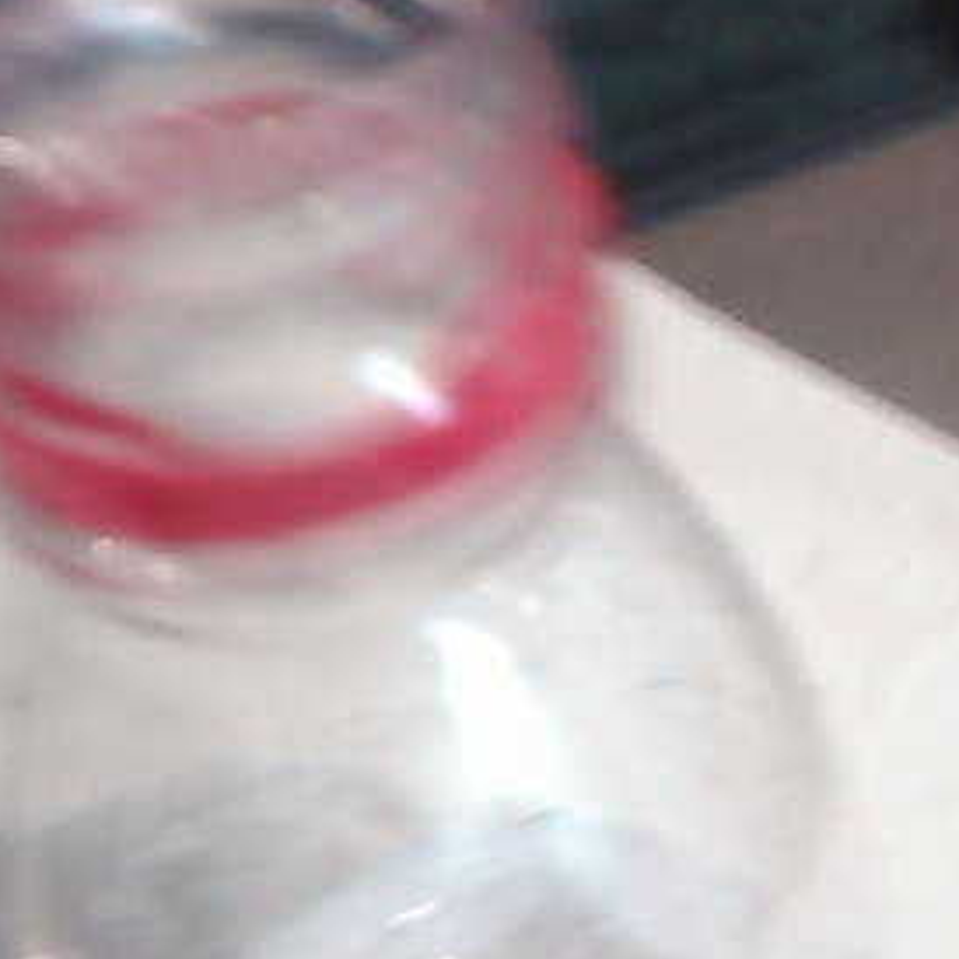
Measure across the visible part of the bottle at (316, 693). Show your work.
Physical size ≈ 16.2 cm
Edge pixels: (17, 756), (754, 602)
Apparent size = sqrt((754 - 17)^2 + (756 - 602)^2) = 753 px
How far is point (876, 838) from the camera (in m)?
0.313
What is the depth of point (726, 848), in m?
0.312
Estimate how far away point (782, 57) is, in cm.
168.6
